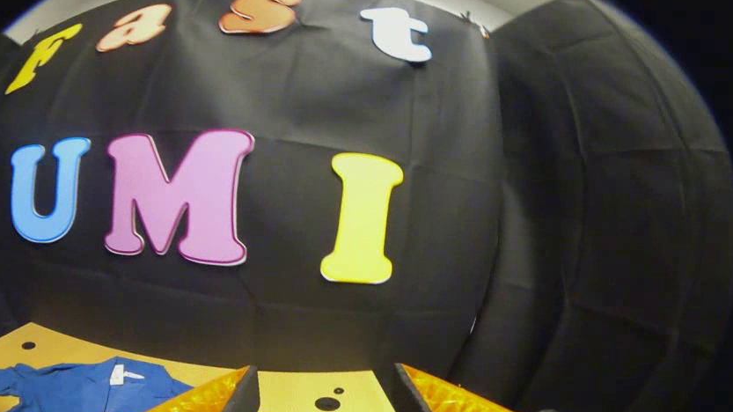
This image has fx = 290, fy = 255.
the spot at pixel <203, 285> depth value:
51.8cm
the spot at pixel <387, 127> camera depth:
66.4cm
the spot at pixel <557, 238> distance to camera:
63.8cm
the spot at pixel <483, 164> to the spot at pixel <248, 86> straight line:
64.5cm
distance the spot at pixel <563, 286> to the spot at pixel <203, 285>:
88.5cm
